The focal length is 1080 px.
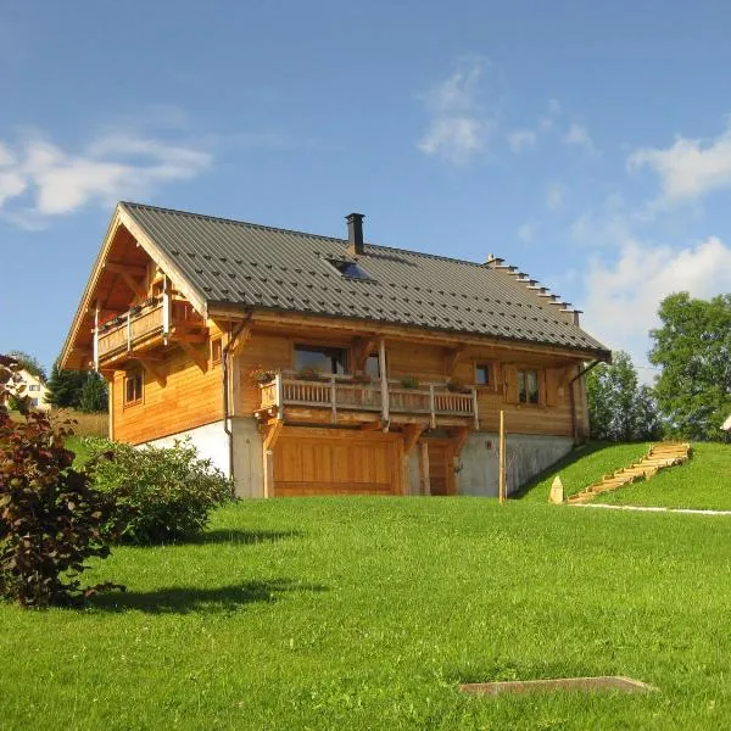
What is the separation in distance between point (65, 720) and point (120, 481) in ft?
29.4

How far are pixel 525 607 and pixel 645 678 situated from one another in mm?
3005

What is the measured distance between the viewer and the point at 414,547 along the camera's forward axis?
612 inches

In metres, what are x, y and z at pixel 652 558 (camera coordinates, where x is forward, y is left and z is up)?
(15.09, -4.01, -2.70)

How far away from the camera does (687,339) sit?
205 feet

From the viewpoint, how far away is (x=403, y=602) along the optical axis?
38.1 ft

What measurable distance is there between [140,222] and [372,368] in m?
8.03

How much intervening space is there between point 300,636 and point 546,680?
266 cm

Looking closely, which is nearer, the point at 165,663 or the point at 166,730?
the point at 166,730

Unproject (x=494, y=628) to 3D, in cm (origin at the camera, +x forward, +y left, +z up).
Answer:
(1041, -124, -254)

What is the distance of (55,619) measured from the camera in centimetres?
1061

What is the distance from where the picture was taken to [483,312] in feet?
116

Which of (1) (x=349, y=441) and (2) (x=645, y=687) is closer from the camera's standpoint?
(2) (x=645, y=687)

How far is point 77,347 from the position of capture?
38.2 m

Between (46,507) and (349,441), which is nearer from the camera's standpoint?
(46,507)

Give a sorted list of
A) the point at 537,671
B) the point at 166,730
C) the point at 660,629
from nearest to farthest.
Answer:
the point at 166,730 → the point at 537,671 → the point at 660,629

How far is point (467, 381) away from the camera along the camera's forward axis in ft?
113

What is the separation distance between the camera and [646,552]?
51.4 ft

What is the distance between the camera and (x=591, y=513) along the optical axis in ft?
69.5

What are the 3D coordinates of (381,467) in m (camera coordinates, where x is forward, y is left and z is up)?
(31.47, -0.48, -2.97)

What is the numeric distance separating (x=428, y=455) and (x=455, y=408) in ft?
6.24

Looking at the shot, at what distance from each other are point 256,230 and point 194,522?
810 inches

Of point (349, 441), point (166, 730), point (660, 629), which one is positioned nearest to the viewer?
point (166, 730)
